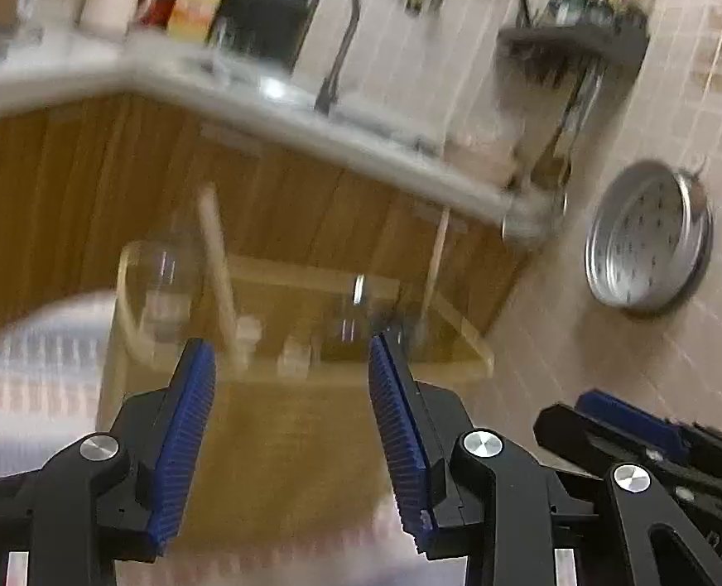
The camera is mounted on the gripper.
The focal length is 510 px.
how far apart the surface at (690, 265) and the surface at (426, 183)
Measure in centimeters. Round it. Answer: About 61 cm.
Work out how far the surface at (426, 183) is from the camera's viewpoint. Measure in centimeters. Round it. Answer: About 111 cm.
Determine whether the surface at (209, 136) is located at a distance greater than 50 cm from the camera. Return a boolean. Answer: True
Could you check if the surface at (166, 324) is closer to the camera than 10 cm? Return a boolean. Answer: False
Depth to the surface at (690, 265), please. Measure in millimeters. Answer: About 678 mm.
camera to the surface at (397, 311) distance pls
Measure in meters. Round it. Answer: About 0.30 m.
